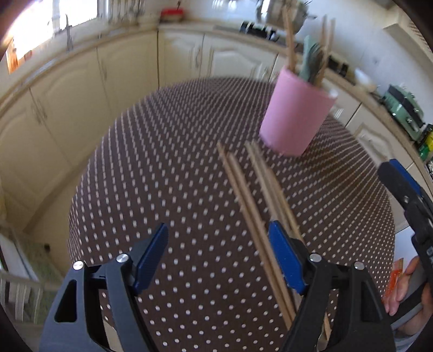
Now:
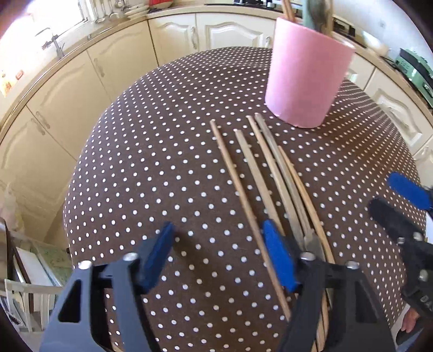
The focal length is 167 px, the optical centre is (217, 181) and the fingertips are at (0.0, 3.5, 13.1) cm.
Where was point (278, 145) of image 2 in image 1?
[268, 168]
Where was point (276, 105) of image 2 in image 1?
[269, 137]
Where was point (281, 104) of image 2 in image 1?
[273, 137]
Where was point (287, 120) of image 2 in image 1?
[276, 149]
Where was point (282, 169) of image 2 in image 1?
[270, 186]
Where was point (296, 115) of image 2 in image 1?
[284, 145]
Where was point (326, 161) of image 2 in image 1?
[305, 182]
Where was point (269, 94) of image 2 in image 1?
[264, 128]
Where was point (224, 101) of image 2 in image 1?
[228, 127]
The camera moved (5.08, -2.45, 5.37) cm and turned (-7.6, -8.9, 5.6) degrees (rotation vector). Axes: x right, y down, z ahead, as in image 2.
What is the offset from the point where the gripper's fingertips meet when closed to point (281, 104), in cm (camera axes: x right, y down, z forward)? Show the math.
In image 1: (273, 137)
Lens distortion: too large to triangulate
Depth ~ 14.7 cm
Right of the camera ~ 6.5 cm
Down from the camera ~ -7.7 cm
Offset = (right, down, depth) - fingertips = (6.5, -7.7, 14.7) - (0.0, 3.5, 13.1) = (6.5, -11.2, 1.6) cm
Between the fingers? no
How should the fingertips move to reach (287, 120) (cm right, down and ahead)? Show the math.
In image 1: (276, 149)
Lens distortion: too large to triangulate
Depth ~ 15.6 cm
Right of the camera ~ 7.4 cm
Down from the camera ~ -6.4 cm
Offset = (right, down, depth) - fingertips = (7.4, -6.4, 15.6) - (0.0, 3.5, 13.1) = (7.4, -9.9, 2.5) cm
Between the fingers? no
